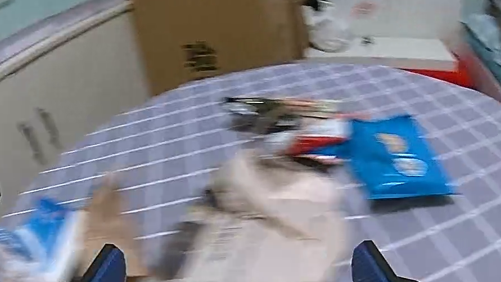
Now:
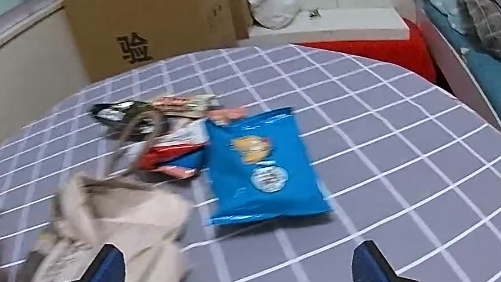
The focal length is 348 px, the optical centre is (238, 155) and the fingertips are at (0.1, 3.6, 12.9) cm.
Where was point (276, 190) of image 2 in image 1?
[418, 175]
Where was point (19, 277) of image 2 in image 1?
[170, 246]
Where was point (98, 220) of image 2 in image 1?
[267, 193]
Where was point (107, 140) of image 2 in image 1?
[234, 131]
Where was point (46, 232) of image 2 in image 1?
[197, 205]
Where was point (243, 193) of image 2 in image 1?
[390, 177]
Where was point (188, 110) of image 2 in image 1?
[314, 110]
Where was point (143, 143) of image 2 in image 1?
[286, 134]
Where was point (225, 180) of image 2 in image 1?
[371, 167]
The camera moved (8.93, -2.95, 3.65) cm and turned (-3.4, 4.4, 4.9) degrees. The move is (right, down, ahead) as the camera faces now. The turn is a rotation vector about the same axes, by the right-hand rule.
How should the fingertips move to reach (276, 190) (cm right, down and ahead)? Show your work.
Match in image 1: (418, 175)
Lens distortion: too large to triangulate
Depth by eye ~ 20.2 cm
Right of the camera = (x - centre x) * depth / focal length = (276 - 238) * 20.2 / 348 = 2.2 cm
Down from the camera = (y - centre y) * depth / focal length = (190 - 155) * 20.2 / 348 = 2.0 cm
From the fingertips = (right, down, depth) - fingertips = (2.2, 2.0, 20.2) - (0.1, 3.6, 12.9) = (2.1, -1.6, 7.3) cm
Is that point where the fingertips would close? no
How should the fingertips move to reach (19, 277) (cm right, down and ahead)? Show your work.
Match in image 1: (170, 246)
Lens distortion: too large to triangulate
Depth by eye ~ 19.1 cm
Right of the camera ~ -14.9 cm
Down from the camera ~ 8.3 cm
From the fingertips = (right, down, depth) - fingertips = (-14.9, 8.3, 19.1) - (0.1, 3.6, 12.9) = (-15.0, 4.7, 6.2) cm
Is that point where the fingertips would close? no
